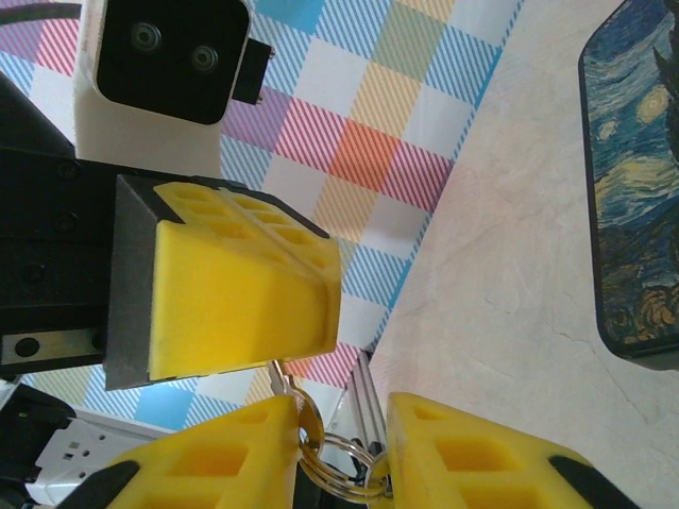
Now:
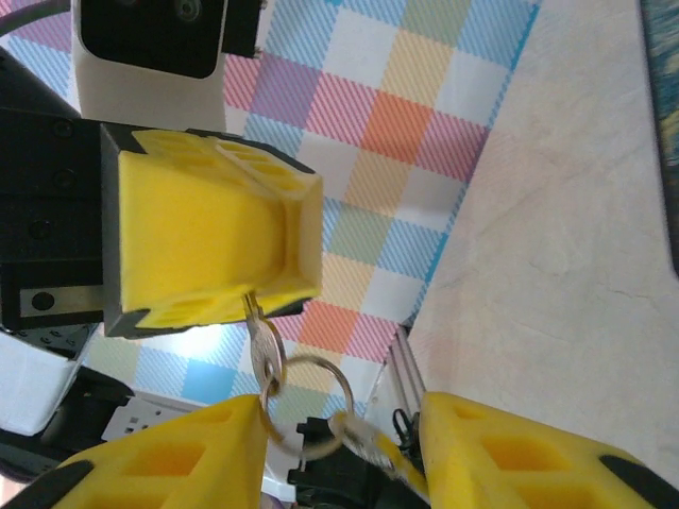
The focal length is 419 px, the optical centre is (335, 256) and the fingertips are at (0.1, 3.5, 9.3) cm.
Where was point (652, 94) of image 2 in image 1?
[586, 157]
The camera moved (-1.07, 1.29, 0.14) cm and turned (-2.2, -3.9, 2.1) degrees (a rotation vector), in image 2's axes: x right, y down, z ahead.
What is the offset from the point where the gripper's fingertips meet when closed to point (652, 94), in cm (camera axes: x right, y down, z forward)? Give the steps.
In image 1: (586, 157)
Lens distortion: small
Without the rotation = (586, 157) rotated by (2.2, 3.9, -2.1) degrees = (625, 125)
Parallax in y = 125 - 94 = 31 px
Pixels from centre = 125 - 256 = -131 px
Depth = (focal length × move down - pixels from centre × move ahead) / parallax = (419 × 1.29 - (-131) × 0.14) / 31 = (540.51 - (-18.34)) / 31 = 558.85 / 31 = 18.0 cm
Right of the camera ≈ 13.8 cm
Down from the camera ≈ -7.1 cm
Offset = (right, down, depth) - fingertips = (13.8, -7.1, 18.0) - (0.1, 3.5, 9.3) = (13.7, -10.6, 8.7) cm
Between the fingers? no
